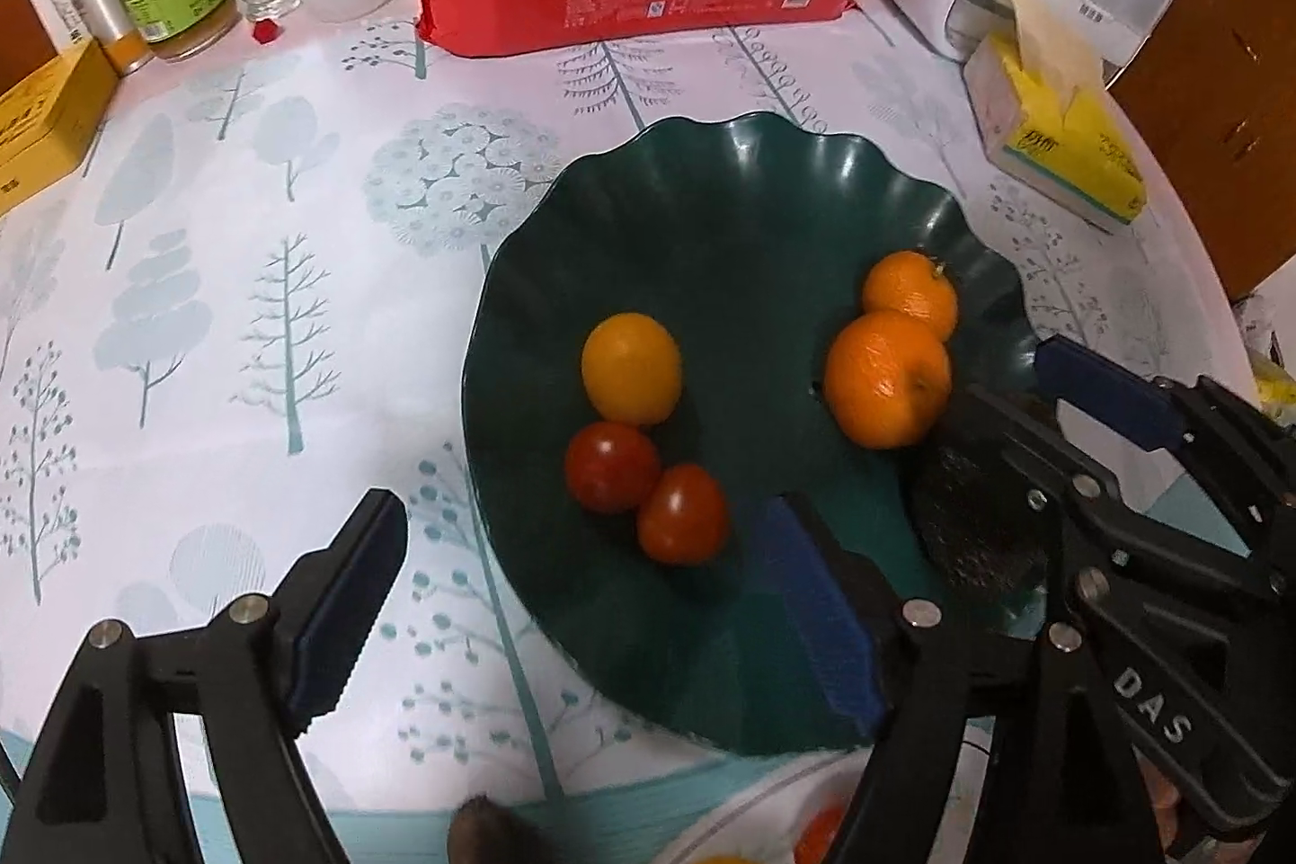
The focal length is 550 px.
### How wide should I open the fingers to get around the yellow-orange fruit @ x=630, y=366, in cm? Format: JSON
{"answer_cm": 3.1}

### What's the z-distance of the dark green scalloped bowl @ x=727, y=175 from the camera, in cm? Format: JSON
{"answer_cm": 21.5}

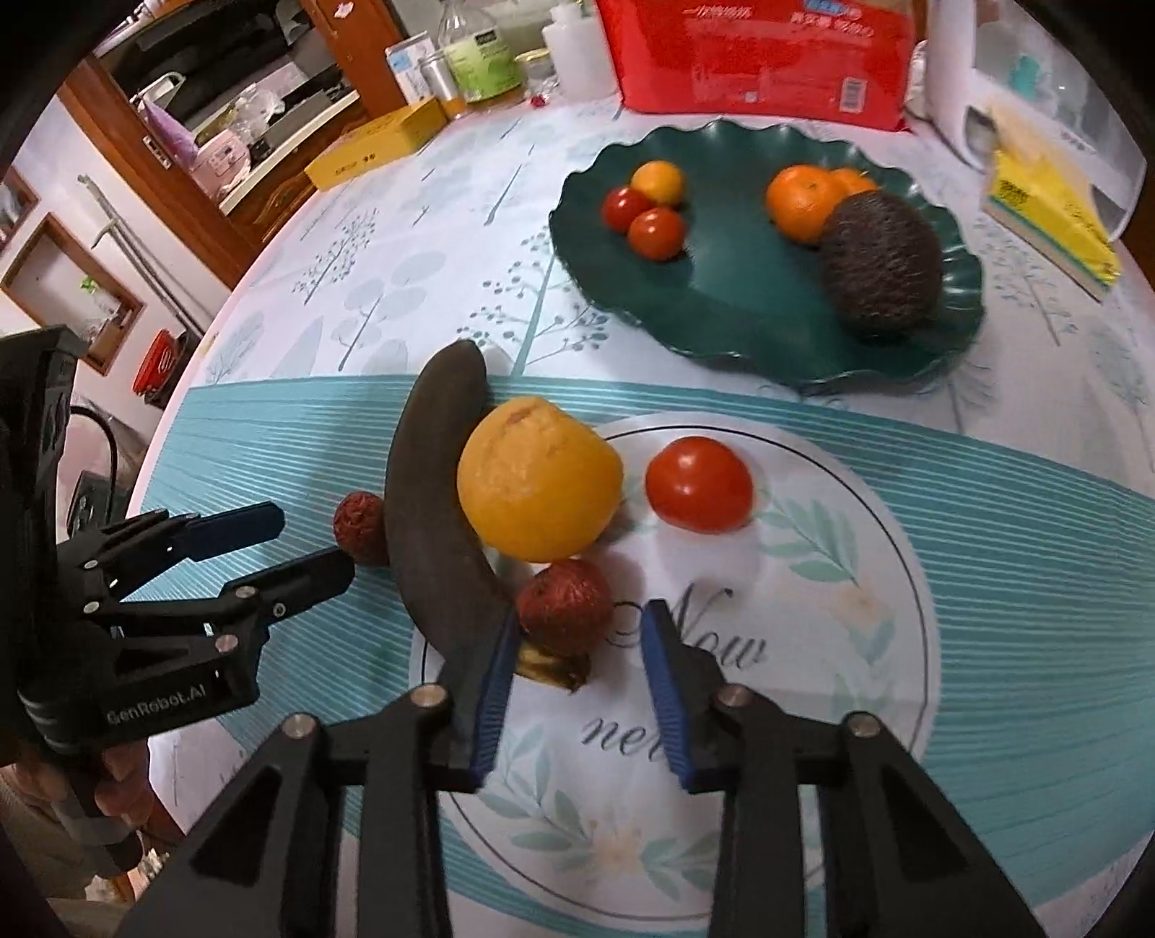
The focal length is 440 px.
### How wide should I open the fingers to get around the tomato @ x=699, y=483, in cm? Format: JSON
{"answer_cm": 3.6}

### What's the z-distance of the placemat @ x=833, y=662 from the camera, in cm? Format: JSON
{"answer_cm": 12.6}

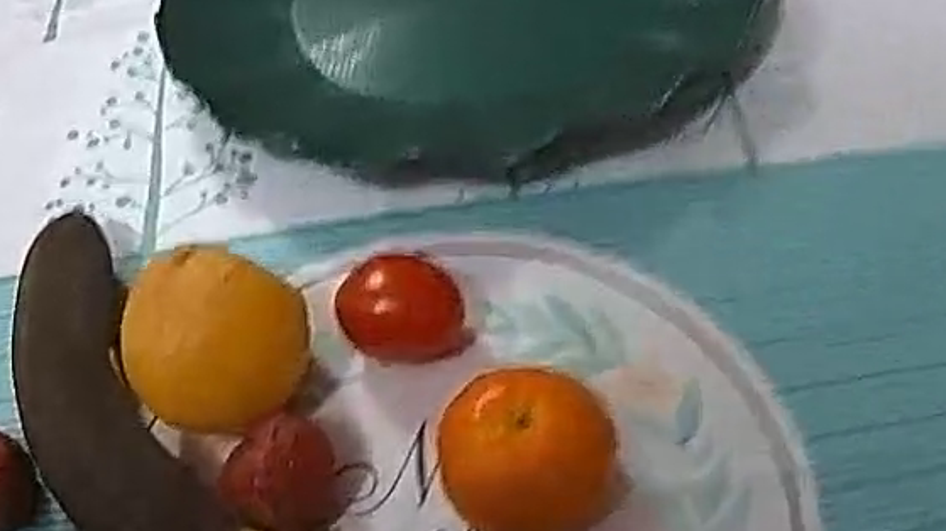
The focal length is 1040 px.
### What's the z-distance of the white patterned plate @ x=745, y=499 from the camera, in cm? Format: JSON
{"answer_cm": 27.5}

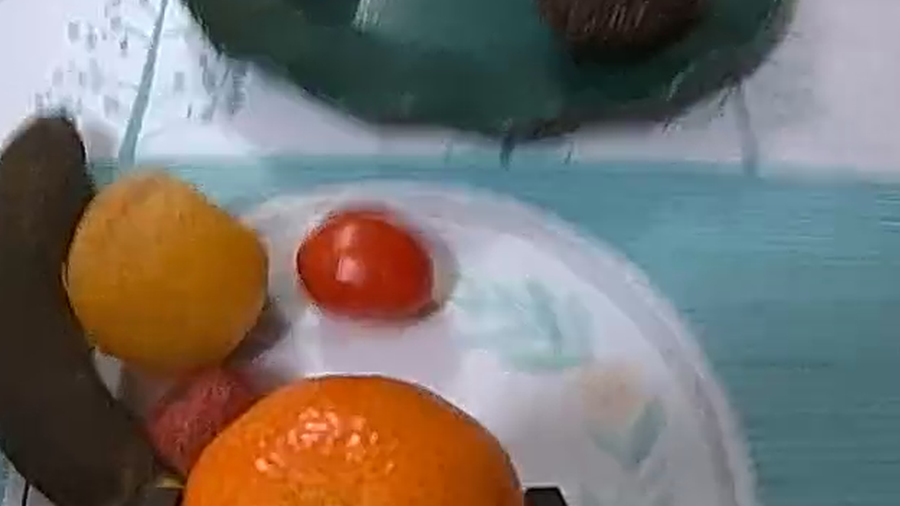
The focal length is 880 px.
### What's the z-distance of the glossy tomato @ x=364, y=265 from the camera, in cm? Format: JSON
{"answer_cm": 23.2}

